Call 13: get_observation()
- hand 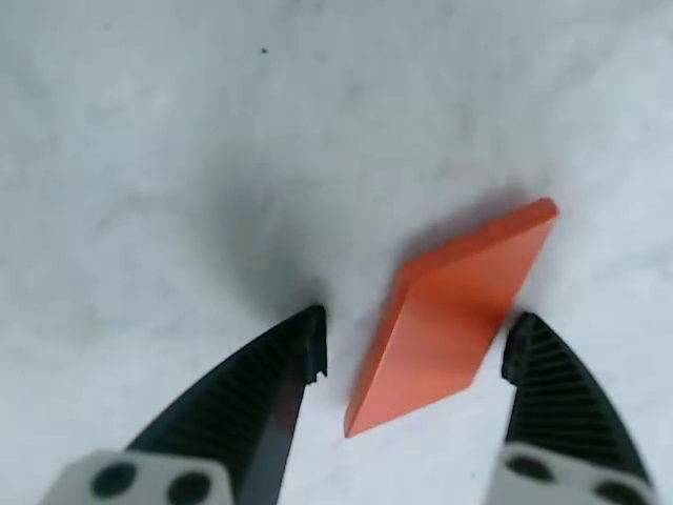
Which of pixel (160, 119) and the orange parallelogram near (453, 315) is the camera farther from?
orange parallelogram near (453, 315)
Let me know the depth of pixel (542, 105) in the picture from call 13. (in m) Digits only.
0.109
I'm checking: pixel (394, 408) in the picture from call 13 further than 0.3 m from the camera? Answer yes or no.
No.
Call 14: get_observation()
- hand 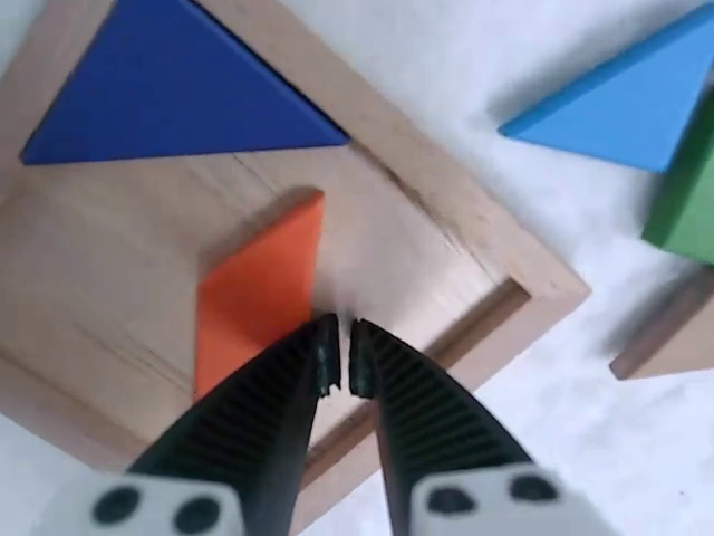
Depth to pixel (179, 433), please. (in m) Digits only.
0.089
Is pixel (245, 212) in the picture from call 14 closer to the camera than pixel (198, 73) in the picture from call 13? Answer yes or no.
No.
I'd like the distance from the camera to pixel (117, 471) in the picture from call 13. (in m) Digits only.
0.073
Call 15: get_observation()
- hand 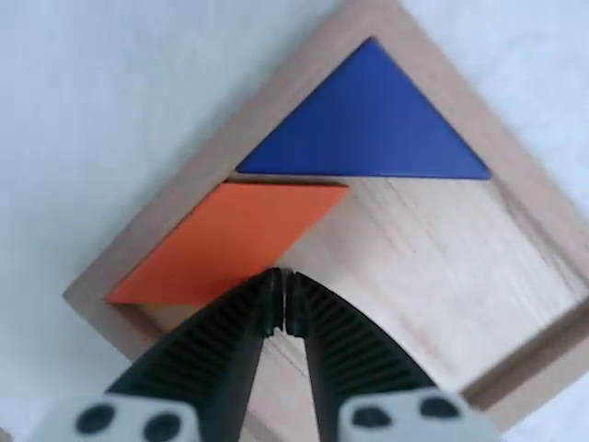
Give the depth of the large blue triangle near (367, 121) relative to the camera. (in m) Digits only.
0.120
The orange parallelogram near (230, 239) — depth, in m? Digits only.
0.129
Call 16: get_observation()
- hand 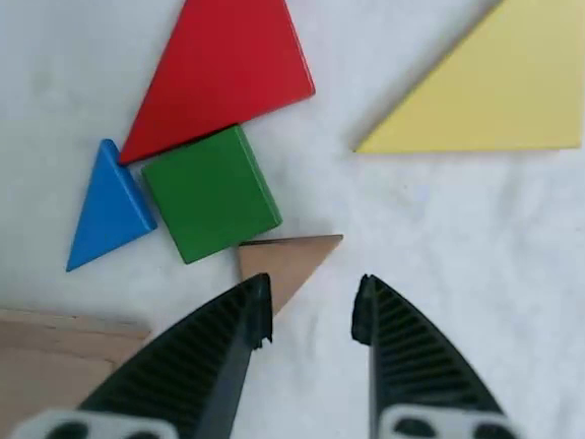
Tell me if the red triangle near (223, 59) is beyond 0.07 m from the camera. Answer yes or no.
Yes.
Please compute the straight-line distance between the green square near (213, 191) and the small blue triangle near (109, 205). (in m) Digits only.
0.036
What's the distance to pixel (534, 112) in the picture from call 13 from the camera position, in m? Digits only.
0.109
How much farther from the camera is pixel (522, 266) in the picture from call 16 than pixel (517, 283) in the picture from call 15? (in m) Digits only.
0.028
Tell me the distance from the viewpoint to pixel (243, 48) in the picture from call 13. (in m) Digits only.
0.099
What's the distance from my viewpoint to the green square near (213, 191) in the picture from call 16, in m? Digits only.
0.152
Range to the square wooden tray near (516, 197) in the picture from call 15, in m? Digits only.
0.125
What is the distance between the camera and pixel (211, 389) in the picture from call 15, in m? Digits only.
0.083
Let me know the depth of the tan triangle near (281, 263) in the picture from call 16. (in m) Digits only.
0.157
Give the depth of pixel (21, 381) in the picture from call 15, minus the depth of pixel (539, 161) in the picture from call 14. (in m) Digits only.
0.028
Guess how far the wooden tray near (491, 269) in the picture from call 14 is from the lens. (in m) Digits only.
0.131
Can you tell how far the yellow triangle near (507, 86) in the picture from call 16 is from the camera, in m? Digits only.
0.141
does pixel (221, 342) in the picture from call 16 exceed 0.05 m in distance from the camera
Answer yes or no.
Yes.
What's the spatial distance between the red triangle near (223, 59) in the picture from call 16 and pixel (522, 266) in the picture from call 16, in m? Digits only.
0.121
